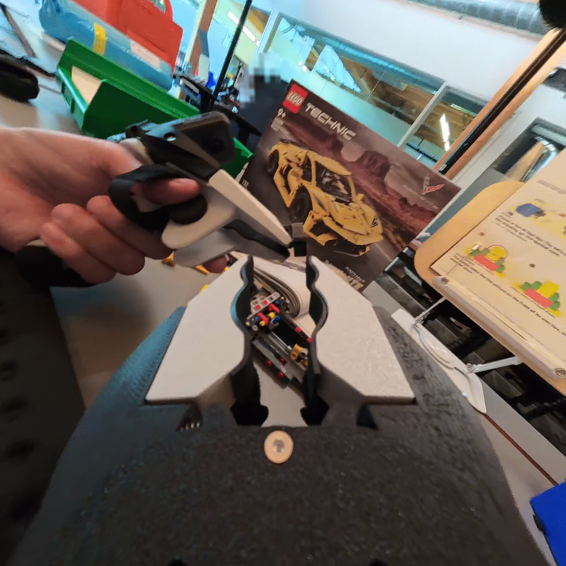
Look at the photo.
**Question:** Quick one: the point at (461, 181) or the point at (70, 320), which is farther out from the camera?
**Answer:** the point at (461, 181)

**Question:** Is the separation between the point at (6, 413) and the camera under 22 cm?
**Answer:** yes

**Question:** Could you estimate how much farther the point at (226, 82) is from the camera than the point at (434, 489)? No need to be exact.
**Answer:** 374 cm

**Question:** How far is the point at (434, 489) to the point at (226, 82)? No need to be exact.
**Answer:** 504 cm

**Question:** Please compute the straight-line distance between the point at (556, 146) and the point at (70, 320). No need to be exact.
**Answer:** 514 cm

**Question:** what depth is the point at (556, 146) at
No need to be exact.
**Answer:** 314 cm

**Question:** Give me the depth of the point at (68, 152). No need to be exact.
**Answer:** 15 cm

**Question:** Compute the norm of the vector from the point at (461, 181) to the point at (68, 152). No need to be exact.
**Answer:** 395 cm

